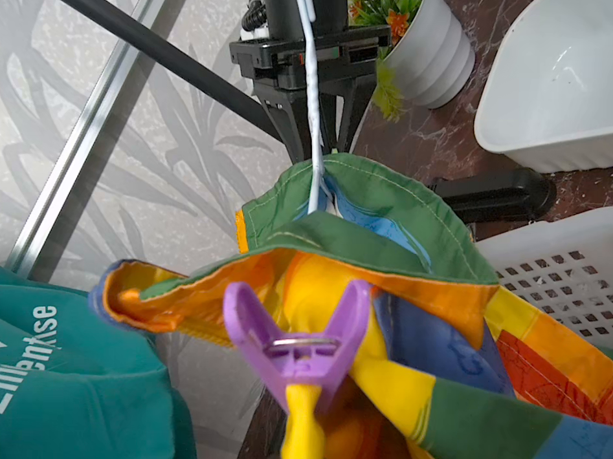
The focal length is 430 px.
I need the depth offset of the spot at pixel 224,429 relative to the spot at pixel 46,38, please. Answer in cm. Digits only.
10.2

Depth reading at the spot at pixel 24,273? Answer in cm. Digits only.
55.8

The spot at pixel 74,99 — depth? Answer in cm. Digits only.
61.9

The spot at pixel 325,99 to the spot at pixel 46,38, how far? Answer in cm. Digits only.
48.9

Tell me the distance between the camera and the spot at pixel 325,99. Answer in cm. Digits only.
32.4

